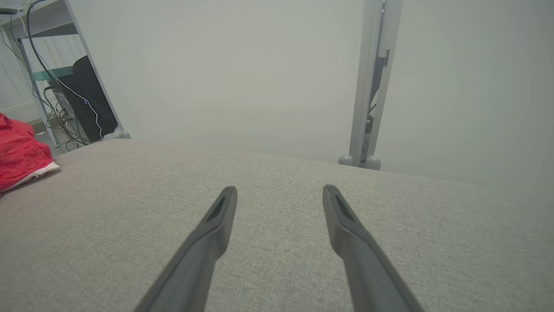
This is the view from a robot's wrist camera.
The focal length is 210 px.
<question>Work out how far point (159, 153) is from the camera's viewpoint. (in inches) Roughly is fine. Format: JSON</question>
<answer>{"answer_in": 16}</answer>
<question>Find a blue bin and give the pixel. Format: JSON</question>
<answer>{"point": null}</answer>
